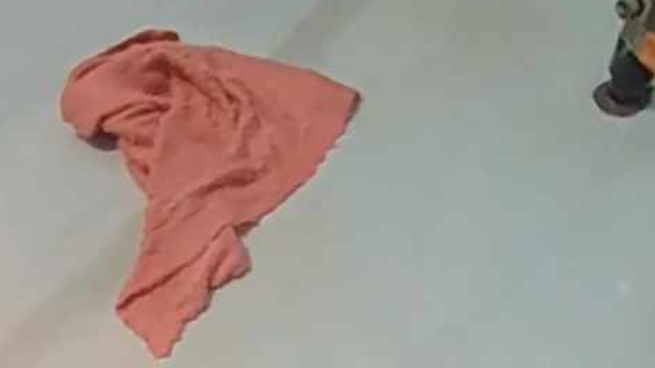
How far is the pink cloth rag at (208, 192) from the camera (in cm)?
54.5
